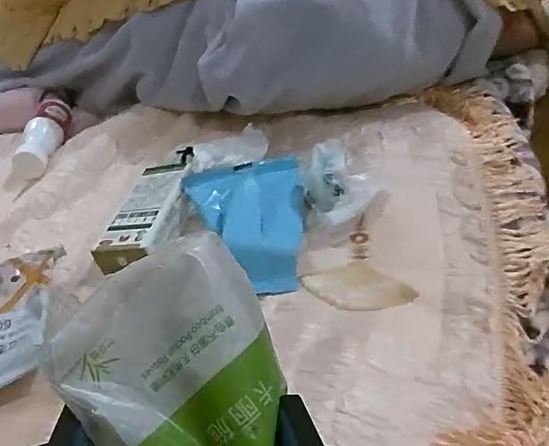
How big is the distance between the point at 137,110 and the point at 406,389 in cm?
41.8

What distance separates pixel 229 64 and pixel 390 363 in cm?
26.9

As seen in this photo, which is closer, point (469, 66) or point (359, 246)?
point (359, 246)

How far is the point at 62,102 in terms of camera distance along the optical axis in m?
0.550

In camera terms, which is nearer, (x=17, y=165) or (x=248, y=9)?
(x=248, y=9)

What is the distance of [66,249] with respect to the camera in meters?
0.389

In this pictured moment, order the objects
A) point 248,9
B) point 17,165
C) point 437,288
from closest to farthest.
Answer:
point 437,288 < point 248,9 < point 17,165

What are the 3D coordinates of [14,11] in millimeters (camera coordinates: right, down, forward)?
(-313, -284, 524)

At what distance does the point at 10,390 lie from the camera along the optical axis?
0.269 m

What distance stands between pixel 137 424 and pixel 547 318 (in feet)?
0.742

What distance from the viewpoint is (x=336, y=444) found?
0.664ft

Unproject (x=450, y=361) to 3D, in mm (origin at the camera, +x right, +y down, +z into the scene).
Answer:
(90, 65, 228)

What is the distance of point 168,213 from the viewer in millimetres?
351

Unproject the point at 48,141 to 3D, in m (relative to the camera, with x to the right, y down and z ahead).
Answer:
(-0.247, -0.096, 0.504)

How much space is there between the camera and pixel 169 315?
0.349 ft

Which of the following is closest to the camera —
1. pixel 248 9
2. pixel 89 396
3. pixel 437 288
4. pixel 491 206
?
pixel 89 396

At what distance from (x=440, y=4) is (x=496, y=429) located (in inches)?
12.91

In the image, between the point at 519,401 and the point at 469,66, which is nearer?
the point at 519,401

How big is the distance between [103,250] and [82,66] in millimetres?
294

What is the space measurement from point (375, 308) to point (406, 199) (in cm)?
9.5

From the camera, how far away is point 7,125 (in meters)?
0.593

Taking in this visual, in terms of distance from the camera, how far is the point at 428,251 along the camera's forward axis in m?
0.291

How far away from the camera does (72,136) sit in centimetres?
54.1
